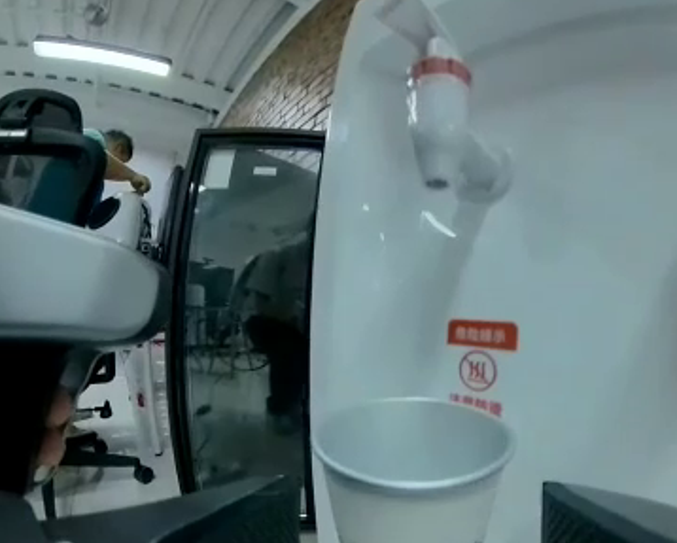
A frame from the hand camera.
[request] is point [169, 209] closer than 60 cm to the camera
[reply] No.
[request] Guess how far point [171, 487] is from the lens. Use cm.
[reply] 71.7 cm.
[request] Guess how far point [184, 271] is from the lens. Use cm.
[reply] 67.4 cm.
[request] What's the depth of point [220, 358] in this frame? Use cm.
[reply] 62.8 cm.
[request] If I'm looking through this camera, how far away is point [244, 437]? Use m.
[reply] 0.590 m.
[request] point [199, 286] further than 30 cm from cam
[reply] Yes.
